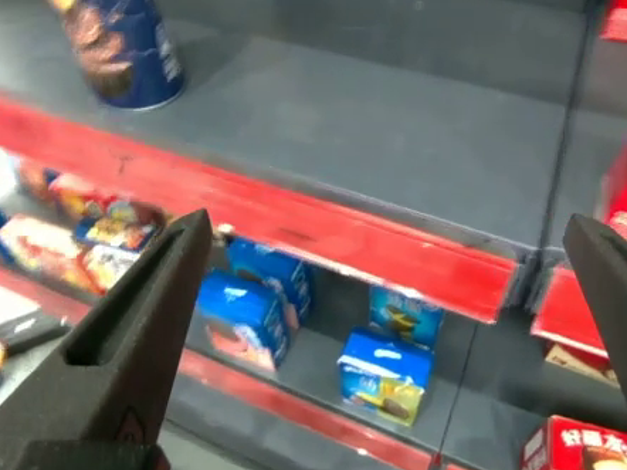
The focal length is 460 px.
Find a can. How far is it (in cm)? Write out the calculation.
Pixel: (115, 30)
Edges: (76, 56), (161, 20)
Size in pixels = sqrt((161 - 76)**2 + (56 - 20)**2) = 92 px
Actual size ~ 5.9 cm
Depth = focal length * actual size / size in pixels = 460 * 5.9 / 92 = 29.5 cm
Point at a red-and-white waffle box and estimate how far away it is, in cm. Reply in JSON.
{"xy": [579, 455], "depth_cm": 46.7}
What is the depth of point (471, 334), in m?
0.669
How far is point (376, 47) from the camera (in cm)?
38.3
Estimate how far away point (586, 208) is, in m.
0.278
